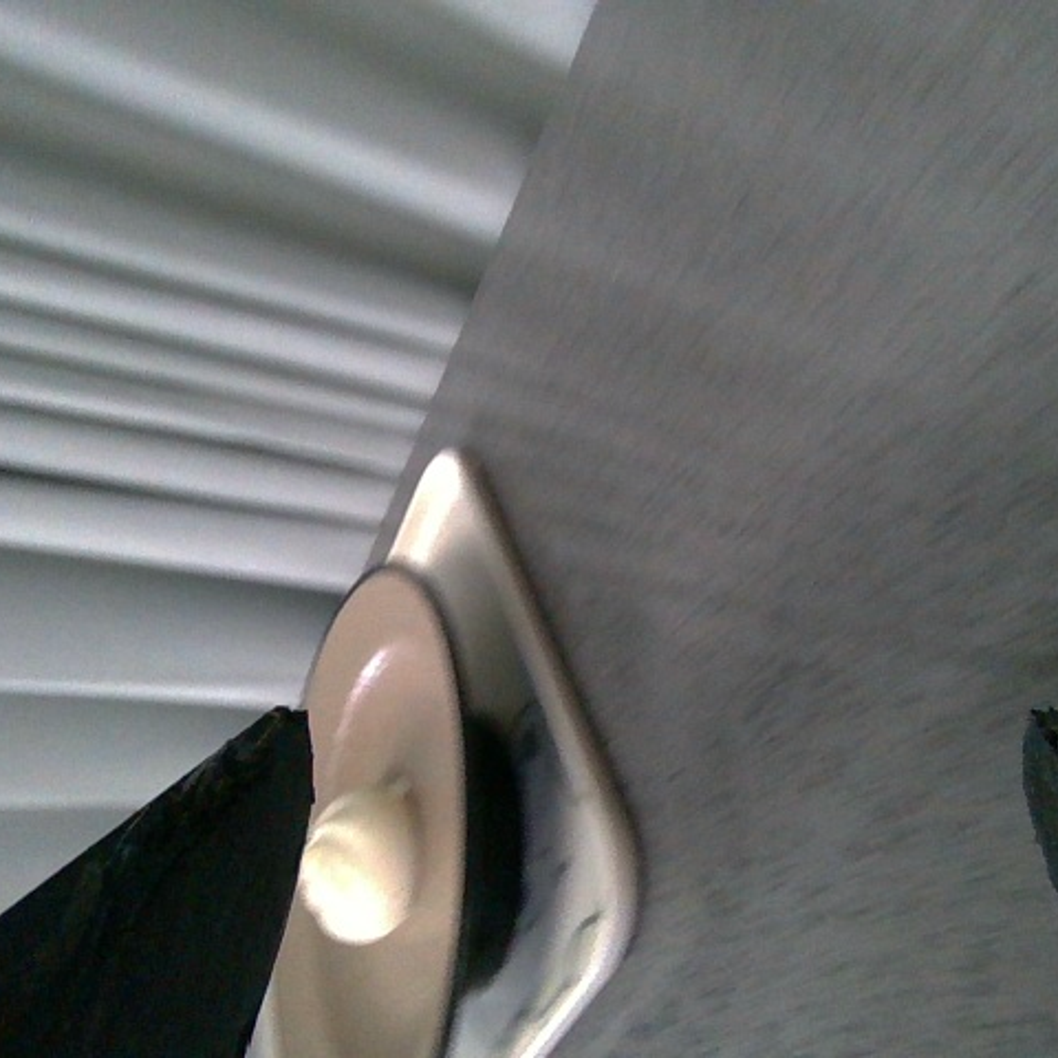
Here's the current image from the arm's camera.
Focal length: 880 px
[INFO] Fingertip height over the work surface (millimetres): 103
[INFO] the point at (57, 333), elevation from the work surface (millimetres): 192
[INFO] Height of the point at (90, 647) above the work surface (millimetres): 150
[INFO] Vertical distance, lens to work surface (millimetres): 162
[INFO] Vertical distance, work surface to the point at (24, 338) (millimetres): 205
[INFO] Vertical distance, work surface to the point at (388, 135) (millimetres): 68
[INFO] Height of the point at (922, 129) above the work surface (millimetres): 0
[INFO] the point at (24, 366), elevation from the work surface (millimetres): 204
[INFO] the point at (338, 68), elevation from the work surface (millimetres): 97
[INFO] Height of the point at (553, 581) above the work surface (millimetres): 0
